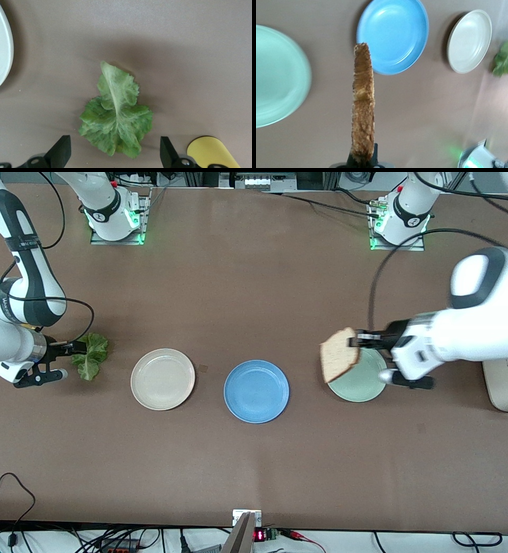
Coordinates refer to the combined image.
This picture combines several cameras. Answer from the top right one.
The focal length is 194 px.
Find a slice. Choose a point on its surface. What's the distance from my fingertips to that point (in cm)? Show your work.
Where the fingertips would meet: at (365, 155), depth: about 16.4 cm
Slice: at (364, 104), depth: about 12.5 cm
Forward = object depth - fingertip depth = 12.5 - 16.4 = -3.9 cm
Right of the fingertips: about 0.2 cm
Down from the fingertips: about -4.7 cm
Distance = sqrt(forward^2 + right^2 + down^2) = sqrt((-3.9)^2 + 0.2^2 + (-4.7)^2) = 6.1 cm
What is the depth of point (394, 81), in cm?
54.7
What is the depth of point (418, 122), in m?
0.662
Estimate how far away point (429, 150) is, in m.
0.759
